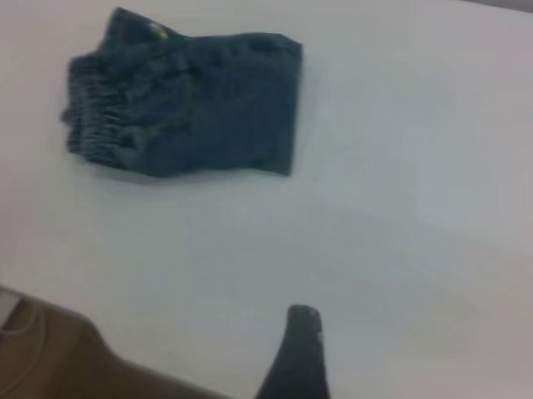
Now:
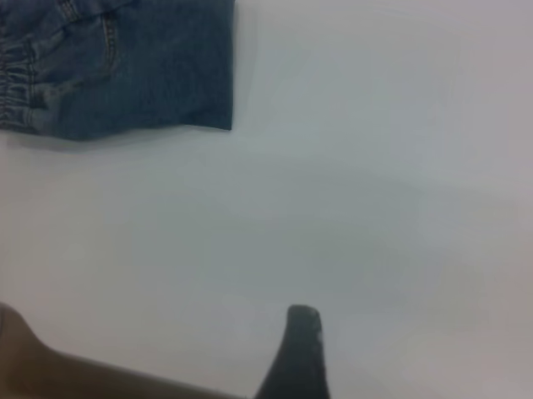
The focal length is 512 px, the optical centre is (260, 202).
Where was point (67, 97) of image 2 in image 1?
[152, 139]
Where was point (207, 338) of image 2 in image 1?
[258, 360]
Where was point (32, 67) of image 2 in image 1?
[125, 111]
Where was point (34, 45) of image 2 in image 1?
[127, 92]
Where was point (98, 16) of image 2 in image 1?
[183, 71]
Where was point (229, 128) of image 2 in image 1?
[287, 174]
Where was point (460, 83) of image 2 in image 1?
[503, 149]
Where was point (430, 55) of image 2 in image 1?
[476, 122]
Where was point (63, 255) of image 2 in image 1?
[139, 274]
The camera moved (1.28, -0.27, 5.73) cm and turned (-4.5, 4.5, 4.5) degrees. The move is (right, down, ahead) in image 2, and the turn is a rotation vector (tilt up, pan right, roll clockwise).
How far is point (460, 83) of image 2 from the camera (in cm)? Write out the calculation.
Same point in image 1: (503, 149)
Lens distortion: small
With the camera's turn undone = (503, 149) rotated by (4.5, -4.5, -4.5) degrees = (452, 93)
Parallax in y = 93 - 83 = 10 px
Pixels from centre = 93 - 202 = -109 px
Depth = (focal length · move down - pixels from centre · move ahead) / parallax = (512 · (-0.27) - (-109) · 5.73) / 10 = (-138.24 - (-624.57)) / 10 = 486.33 / 10 = 48.6 cm
